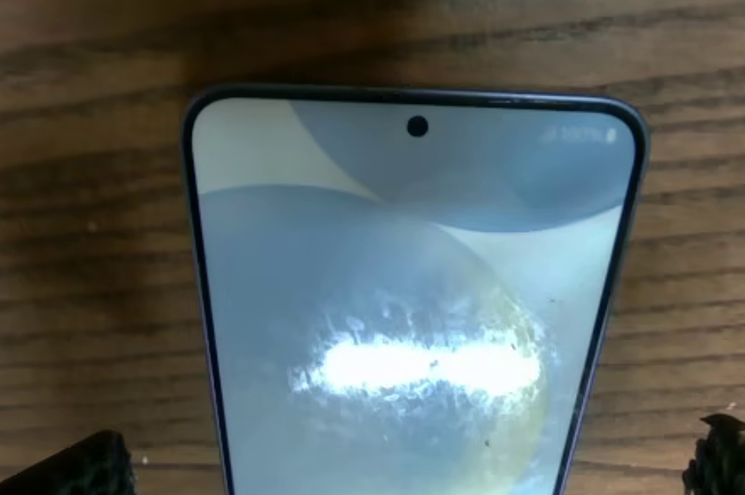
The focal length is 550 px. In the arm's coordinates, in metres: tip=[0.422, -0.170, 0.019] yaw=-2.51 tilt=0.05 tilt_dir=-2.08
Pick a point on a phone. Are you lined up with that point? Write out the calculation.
Phone: at (412, 212)
Where the gripper would land: (388, 399)
Error right in the image: about 0.004 m
Error up in the image: about 0.039 m
Image right, in the arm's axes = (cos(yaw), sin(yaw)) = (cos(-2.51), sin(-2.51)) = (-0.807, -0.590)
Image up, in the arm's axes = (-sin(yaw), cos(yaw)) = (0.590, -0.807)
Move = error right * image right + error up * image up = 0.004 * (-0.807, -0.590) + 0.039 * (0.590, -0.807) = (0.020, -0.034) m
Goal = tip + move = (0.422, -0.170) + (0.020, -0.034) = (0.442, -0.204) m
Distance to move = sqrt(0.020^2 + (-0.034)^2) = 0.039 m
Lined up (within 0.02 m)? 0.039 >= 0.02, so no
